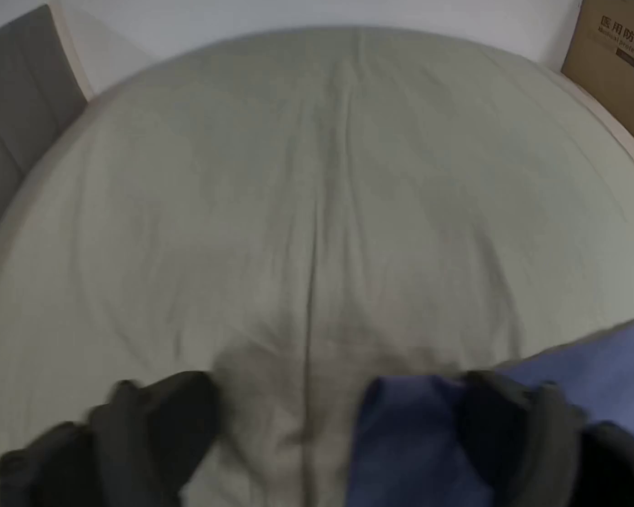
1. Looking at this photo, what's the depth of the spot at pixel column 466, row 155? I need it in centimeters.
Roughly 14.0 centimeters.
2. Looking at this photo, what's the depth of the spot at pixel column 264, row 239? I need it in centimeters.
Roughly 11.3 centimeters.
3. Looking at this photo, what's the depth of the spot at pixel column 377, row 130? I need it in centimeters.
Roughly 15.5 centimeters.
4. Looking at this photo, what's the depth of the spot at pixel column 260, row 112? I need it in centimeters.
Roughly 17.9 centimeters.
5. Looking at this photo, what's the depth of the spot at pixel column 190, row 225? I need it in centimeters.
Roughly 12.1 centimeters.
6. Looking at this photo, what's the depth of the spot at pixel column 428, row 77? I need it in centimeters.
Roughly 21.8 centimeters.
